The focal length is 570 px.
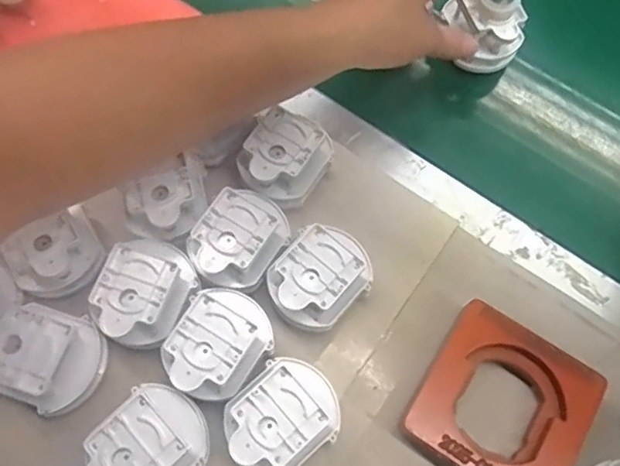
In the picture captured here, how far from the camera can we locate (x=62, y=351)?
0.340 metres

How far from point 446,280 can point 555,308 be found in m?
0.081

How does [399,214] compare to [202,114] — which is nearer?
[202,114]

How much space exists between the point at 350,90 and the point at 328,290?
243mm

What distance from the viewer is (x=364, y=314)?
40.4 cm

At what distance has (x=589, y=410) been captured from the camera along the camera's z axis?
1.177 ft

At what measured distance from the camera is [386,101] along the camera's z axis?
538mm

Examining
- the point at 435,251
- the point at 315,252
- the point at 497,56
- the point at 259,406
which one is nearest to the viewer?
the point at 259,406

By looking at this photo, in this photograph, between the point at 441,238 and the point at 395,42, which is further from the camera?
the point at 441,238

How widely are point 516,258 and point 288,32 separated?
0.767 feet

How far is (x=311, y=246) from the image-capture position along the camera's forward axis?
372 millimetres

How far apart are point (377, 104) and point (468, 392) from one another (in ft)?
0.916

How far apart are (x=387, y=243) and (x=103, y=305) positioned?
0.201m

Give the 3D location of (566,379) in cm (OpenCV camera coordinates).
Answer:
(16.4, 9.4, 36.7)

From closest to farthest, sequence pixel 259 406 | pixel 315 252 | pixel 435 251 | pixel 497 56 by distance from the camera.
pixel 259 406, pixel 315 252, pixel 435 251, pixel 497 56

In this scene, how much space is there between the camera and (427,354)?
1.290 feet

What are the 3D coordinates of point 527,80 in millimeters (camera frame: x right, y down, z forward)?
(190, -133, 500)

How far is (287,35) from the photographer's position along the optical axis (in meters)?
0.336

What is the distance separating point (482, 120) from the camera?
0.526m

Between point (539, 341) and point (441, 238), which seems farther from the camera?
point (441, 238)

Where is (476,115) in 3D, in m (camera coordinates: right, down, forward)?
(0.153, -0.108, 0.527)

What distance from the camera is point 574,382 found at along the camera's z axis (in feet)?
1.204

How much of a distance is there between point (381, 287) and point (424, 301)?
0.106 ft
